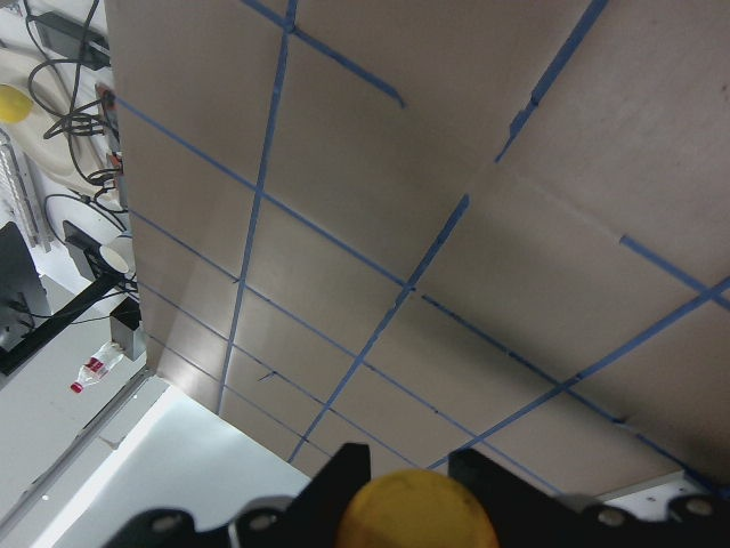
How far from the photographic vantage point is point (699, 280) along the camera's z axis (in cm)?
49.5

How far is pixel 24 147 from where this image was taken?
1.058 metres

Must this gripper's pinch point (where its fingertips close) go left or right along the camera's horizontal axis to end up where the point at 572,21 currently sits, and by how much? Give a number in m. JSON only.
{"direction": "right", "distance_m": 0.143}

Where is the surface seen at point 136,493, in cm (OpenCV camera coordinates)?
(-105.9, 100.6, 242.5)

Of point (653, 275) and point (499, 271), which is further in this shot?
point (499, 271)

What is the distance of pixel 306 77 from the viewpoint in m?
0.551

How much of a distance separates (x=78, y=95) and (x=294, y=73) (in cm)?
52.0

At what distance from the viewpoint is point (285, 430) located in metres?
1.314

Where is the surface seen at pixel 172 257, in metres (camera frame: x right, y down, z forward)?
(-0.354, -0.030, 0.966)

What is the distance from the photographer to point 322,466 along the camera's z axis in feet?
0.448

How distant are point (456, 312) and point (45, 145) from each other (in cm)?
85.7

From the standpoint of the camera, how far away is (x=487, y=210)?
0.557 m

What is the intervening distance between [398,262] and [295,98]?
23.5cm

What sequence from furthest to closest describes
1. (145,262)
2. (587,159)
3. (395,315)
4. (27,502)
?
(27,502) → (145,262) → (395,315) → (587,159)

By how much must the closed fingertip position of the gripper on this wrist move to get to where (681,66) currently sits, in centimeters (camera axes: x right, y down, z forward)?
(21.8, -20.9, 22.5)

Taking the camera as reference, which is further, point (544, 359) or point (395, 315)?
point (395, 315)

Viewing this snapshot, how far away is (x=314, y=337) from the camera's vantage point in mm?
922

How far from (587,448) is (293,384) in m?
0.576

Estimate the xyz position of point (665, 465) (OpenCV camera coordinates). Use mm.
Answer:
(397, 254, 703)

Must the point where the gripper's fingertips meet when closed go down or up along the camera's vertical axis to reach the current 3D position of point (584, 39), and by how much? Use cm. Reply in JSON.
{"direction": "up", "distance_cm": 23.6}

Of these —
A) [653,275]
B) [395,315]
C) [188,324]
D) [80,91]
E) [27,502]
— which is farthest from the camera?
[27,502]

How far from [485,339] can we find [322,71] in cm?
39.3

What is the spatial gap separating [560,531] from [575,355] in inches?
22.91

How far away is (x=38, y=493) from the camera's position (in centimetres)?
124.9

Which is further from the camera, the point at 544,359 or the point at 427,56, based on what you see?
the point at 544,359

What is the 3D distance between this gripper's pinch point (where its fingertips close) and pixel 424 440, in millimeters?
871

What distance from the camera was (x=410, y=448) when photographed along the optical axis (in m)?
1.042
